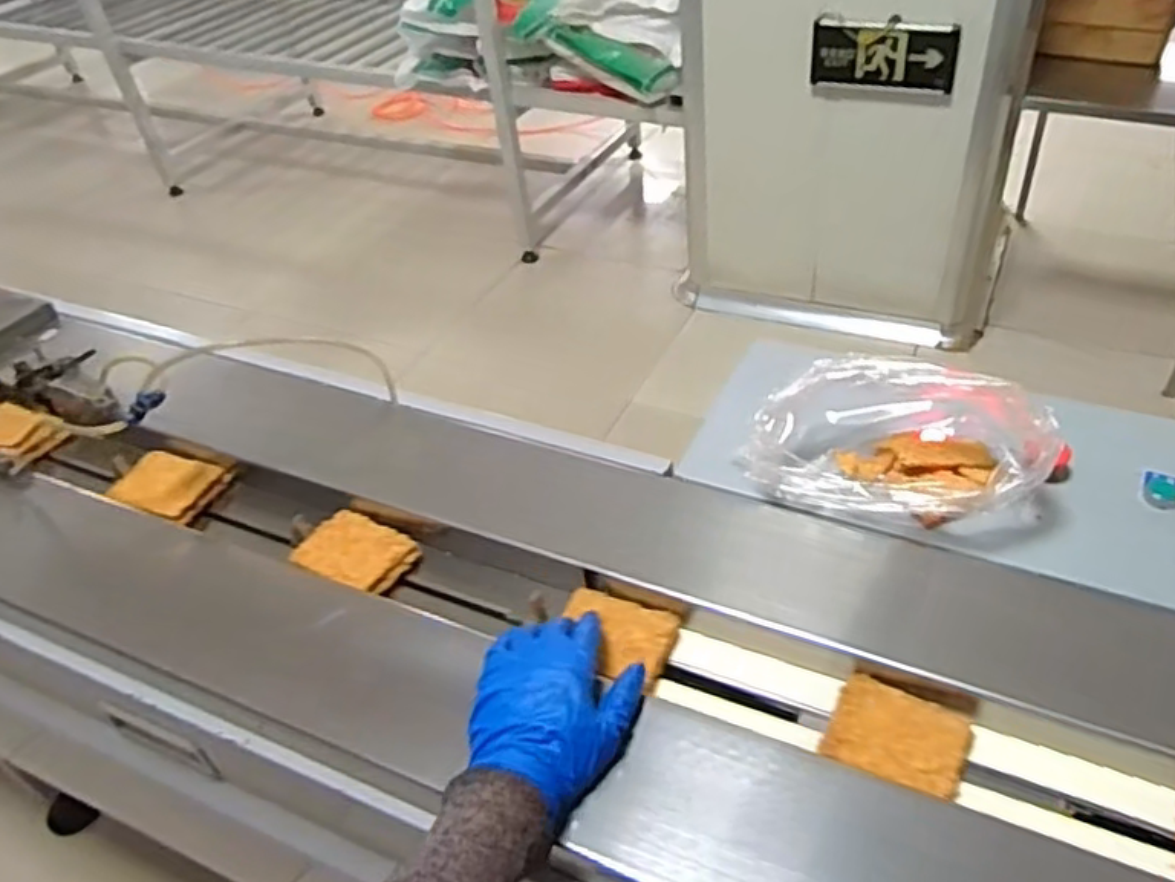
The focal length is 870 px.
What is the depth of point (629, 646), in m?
0.672
